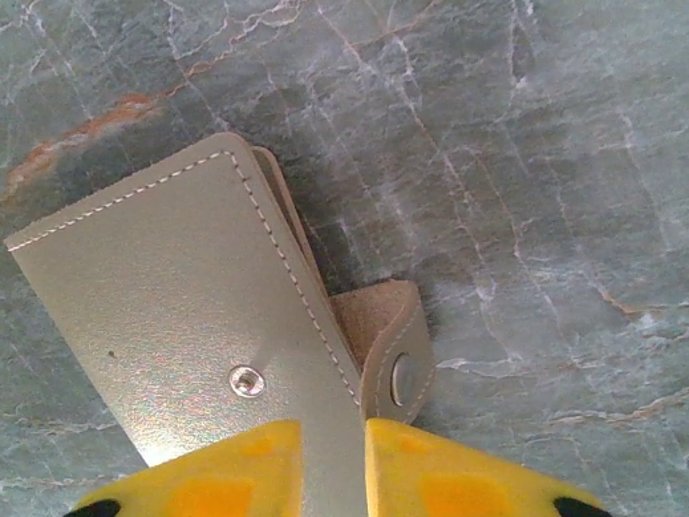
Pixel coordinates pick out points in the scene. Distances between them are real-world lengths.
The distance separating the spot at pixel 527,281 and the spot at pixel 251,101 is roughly 0.074 m.
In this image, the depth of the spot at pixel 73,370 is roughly 0.162 m.
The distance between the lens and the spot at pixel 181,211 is 0.106 m.
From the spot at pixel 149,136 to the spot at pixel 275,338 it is 0.058 m.
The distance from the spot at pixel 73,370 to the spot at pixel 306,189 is 0.101 m.
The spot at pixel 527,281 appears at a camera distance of 0.118 m.
